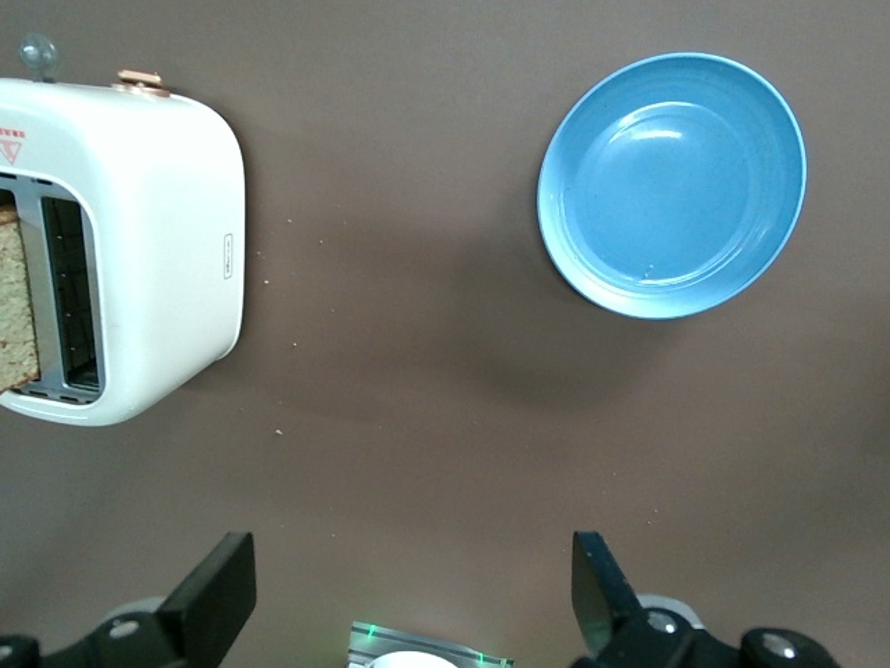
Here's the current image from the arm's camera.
Going to the white toaster and then back again, does the gripper move leftward first, in the camera's view?
Yes
If you stood in front of the camera facing into its lens, which hand would be on the side of the white toaster: right or left?
Right
